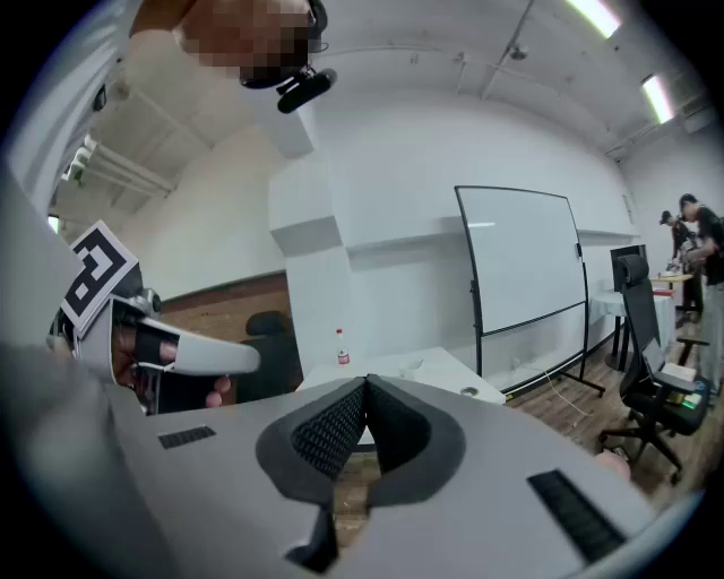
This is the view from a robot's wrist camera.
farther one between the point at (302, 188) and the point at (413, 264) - the point at (413, 264)
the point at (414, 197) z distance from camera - 107 cm
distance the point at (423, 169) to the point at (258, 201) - 131 cm
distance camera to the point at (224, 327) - 129 cm
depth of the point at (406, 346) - 116 cm
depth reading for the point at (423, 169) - 107 cm
